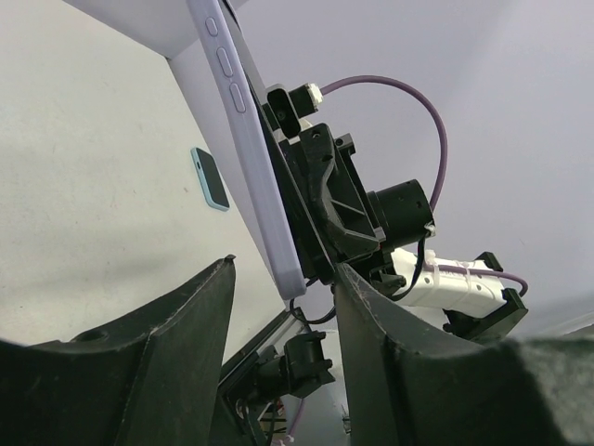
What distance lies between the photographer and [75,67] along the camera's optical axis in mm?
589

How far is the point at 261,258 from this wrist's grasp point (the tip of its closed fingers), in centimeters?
73.8

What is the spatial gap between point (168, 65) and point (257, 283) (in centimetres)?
58.5

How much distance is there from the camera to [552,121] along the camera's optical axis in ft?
2.434

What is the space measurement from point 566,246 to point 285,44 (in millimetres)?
771

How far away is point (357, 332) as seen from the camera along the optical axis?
9.2 cm

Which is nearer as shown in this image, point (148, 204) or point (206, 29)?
point (206, 29)

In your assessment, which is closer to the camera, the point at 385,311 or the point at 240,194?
the point at 385,311

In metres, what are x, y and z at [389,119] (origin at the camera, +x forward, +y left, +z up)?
(0.824, -0.213, 0.244)

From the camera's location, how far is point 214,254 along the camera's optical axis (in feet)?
2.327

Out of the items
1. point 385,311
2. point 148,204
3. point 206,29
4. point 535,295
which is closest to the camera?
point 385,311

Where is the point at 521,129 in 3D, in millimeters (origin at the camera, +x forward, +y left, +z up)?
(758, -475, 205)

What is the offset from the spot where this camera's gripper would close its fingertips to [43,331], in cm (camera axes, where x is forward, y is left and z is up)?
(21.4, 24.9, -8.8)

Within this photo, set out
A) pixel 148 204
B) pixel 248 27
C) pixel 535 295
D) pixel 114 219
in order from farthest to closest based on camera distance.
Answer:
pixel 248 27, pixel 535 295, pixel 148 204, pixel 114 219

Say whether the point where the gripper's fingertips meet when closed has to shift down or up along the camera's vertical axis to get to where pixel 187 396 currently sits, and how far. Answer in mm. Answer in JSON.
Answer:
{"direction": "down", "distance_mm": 25}

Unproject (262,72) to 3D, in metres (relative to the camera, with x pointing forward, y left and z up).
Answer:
(0.897, 0.081, 0.382)

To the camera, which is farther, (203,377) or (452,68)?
(452,68)

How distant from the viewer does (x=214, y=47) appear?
0.447ft

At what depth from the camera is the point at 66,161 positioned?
1.593 feet

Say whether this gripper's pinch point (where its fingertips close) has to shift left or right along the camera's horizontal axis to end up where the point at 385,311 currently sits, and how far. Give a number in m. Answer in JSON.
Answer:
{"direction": "right", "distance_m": 0.028}

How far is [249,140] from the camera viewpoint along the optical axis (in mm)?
142

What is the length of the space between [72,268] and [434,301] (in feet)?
1.416

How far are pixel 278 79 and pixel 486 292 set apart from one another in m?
0.680

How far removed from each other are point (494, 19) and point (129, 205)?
0.807 m

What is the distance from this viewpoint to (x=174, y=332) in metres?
0.081

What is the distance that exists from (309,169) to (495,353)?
0.203 m

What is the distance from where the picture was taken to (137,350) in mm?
63
